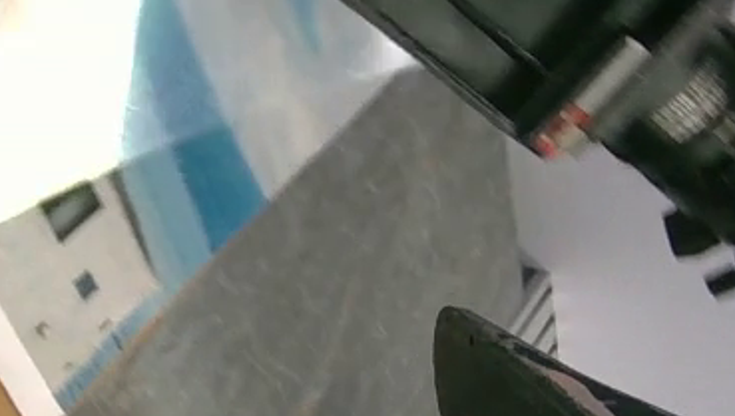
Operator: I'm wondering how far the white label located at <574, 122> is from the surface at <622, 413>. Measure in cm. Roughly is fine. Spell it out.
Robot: twenty-three centimetres
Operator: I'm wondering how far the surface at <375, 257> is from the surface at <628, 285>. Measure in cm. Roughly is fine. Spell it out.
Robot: twenty-eight centimetres
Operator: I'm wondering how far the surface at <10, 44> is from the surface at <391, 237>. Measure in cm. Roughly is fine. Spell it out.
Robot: twenty-eight centimetres
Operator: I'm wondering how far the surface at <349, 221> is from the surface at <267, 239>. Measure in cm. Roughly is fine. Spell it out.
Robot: seven centimetres
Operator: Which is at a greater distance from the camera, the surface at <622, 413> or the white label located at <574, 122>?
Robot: the white label located at <574, 122>
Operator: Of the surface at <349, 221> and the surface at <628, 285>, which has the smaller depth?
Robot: the surface at <349, 221>
